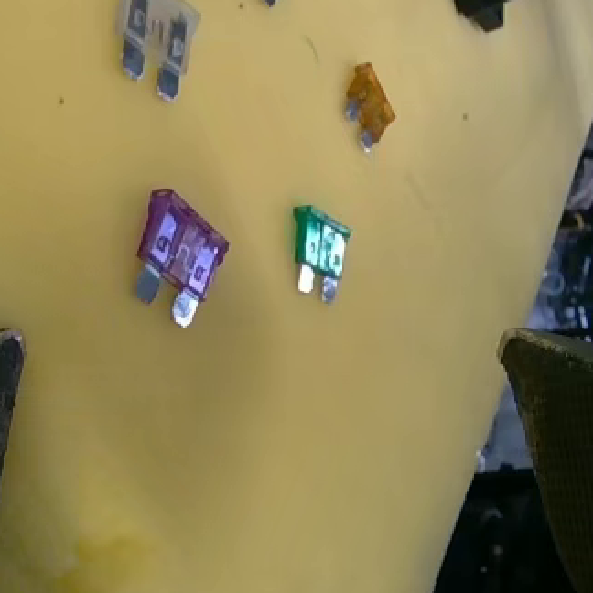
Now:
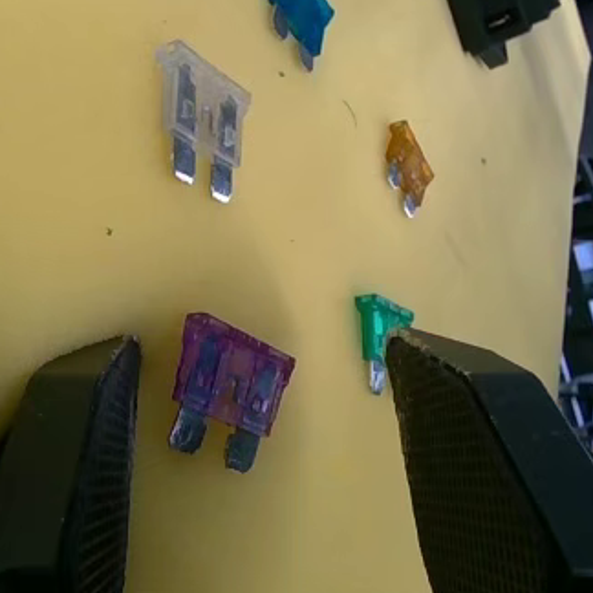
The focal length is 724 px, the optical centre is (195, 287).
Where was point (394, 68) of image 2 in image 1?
[369, 16]
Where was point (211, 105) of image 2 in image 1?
[162, 18]
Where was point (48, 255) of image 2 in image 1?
[2, 114]
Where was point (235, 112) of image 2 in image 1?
[184, 28]
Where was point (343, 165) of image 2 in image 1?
[298, 93]
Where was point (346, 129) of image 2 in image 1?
[307, 62]
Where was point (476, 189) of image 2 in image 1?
[452, 140]
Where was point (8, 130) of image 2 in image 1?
out of view
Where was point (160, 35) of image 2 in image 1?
out of view
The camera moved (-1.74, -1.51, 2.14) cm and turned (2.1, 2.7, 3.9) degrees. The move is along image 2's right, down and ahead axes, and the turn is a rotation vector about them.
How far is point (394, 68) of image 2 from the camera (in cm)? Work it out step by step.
In image 1: (369, 16)
Lens distortion: small
With the camera's turn undone = (369, 16) rotated by (-2.1, -2.7, -3.9) degrees = (314, 38)
Parallax in x = 314 - 394 = -80 px
Pixels from centre = 314 - 195 = 119 px
Depth = (focal length × move right - pixels from centre × move ahead) / parallax = (724 × (-1.74) - 119 × 2.14) / (-80) = (-1259.76 - 254.66) / (-80) = -1514.42 / (-80) = 18.9 cm
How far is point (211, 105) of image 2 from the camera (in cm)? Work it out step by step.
In image 1: (162, 18)
Lens distortion: small
With the camera's turn undone = (162, 18) rotated by (-2.1, -2.7, -3.9) degrees = (111, 51)
Parallax in x = 111 - 211 = -100 px
Pixels from centre = 111 - 195 = -84 px
Depth = (focal length × move right - pixels from centre × move ahead) / parallax = (724 × (-1.74) - (-84) × 2.14) / (-100) = (-1259.76 - (-179.76)) / (-100) = -1080 / (-100) = 10.8 cm
